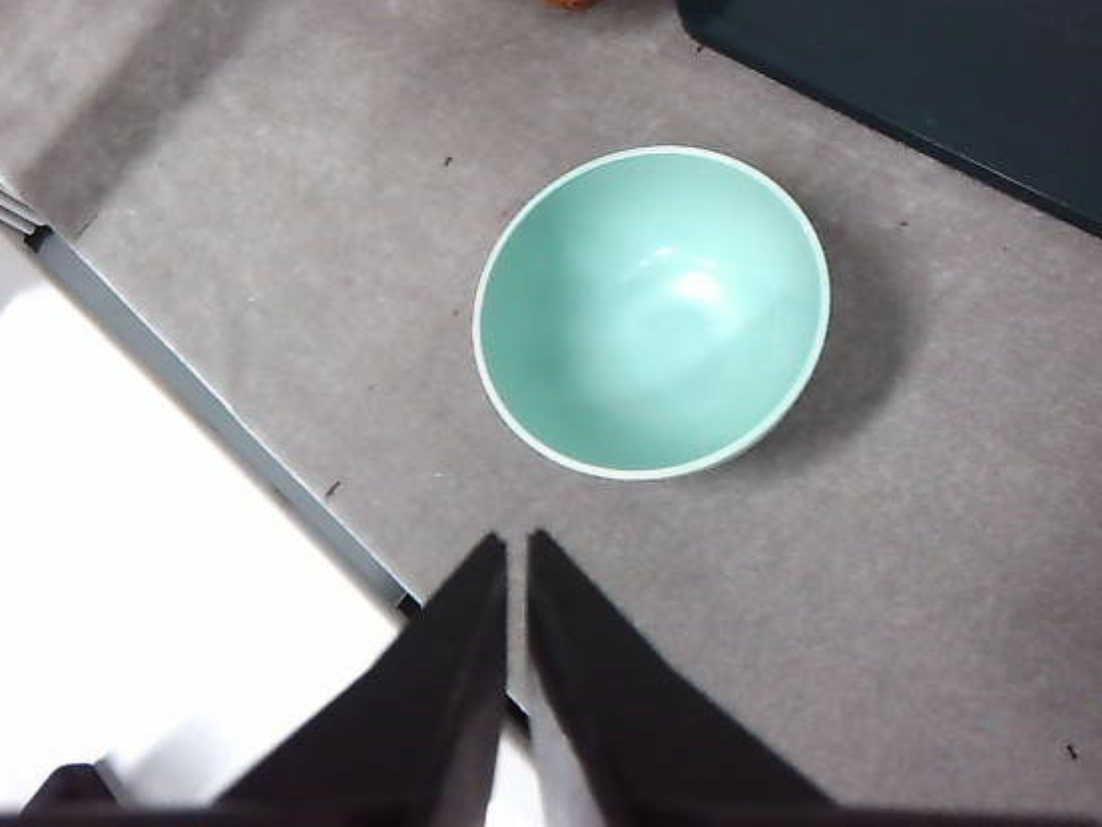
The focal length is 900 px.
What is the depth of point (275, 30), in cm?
48.5
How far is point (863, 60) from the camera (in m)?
0.359
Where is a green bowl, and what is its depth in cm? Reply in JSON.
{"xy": [652, 297], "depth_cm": 35.6}
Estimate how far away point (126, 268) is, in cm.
46.3
